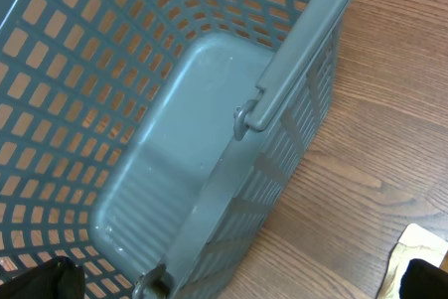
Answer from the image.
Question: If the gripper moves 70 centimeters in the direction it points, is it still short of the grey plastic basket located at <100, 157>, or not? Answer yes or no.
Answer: no

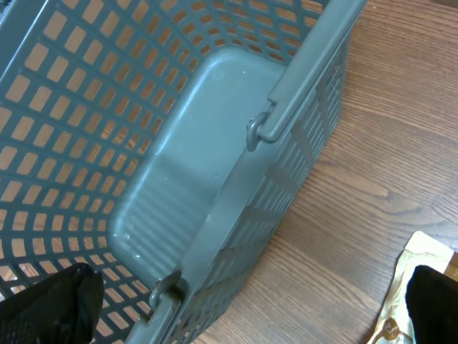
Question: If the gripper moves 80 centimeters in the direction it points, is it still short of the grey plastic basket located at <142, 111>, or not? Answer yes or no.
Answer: no

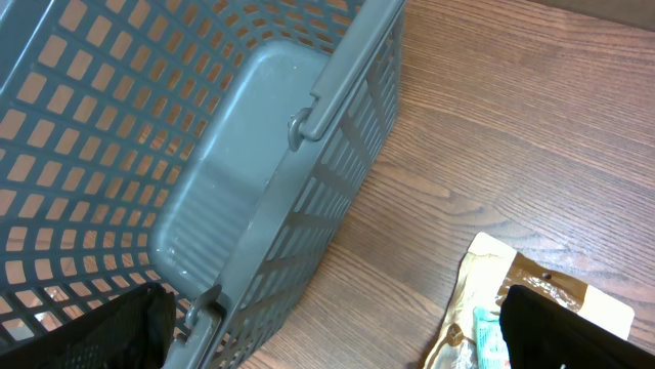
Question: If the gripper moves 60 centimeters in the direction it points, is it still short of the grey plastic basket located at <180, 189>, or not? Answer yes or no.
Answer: no

